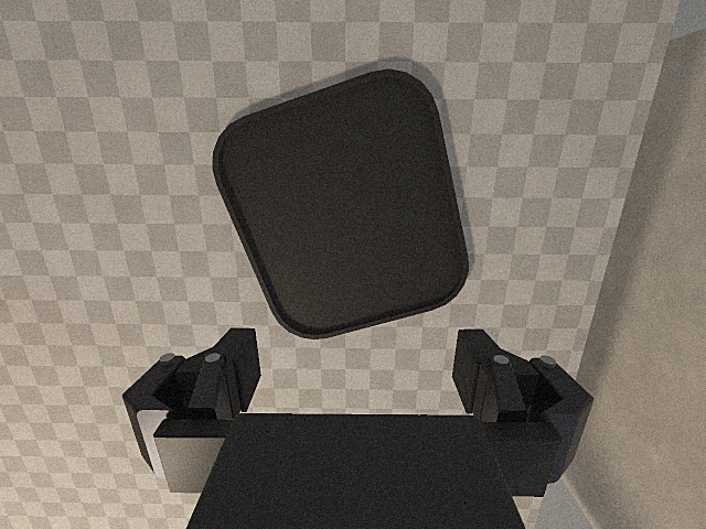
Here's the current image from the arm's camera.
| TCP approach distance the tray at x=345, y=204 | 24 centimeters |
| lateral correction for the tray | left |
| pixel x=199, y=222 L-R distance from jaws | left: 17 centimeters |
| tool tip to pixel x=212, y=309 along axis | 23 centimeters |
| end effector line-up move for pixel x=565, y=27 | right: 19 centimeters and up: 17 centimeters |
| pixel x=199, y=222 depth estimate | 36 centimeters |
